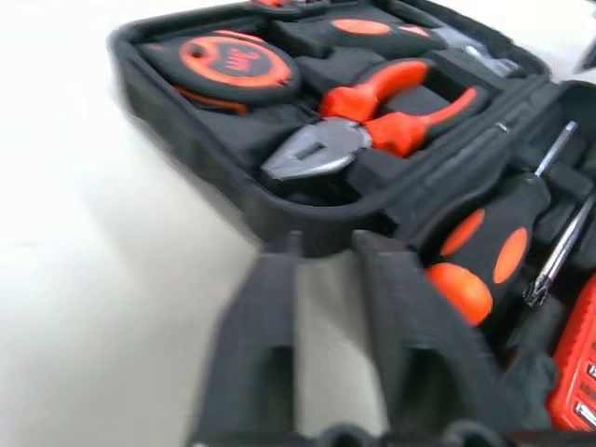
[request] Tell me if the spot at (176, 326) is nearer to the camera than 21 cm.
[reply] Yes
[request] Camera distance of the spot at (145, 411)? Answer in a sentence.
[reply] Relative to the camera, the spot at (145, 411) sits at a depth of 9.3 cm.
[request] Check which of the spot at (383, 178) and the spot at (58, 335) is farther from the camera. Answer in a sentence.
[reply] Seen from the camera, of the spot at (383, 178) and the spot at (58, 335) the further one is the spot at (383, 178).
